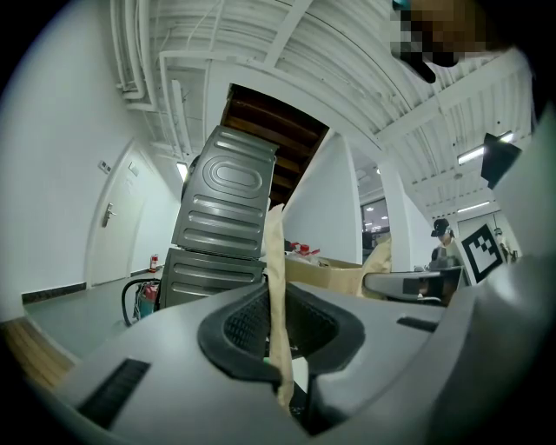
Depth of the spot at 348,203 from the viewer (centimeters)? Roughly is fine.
118
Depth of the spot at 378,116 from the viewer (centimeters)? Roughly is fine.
117
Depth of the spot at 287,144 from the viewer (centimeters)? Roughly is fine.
154
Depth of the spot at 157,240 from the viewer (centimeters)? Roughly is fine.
241
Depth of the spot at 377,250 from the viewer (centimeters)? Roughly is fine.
16
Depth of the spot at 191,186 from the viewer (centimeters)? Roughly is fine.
62
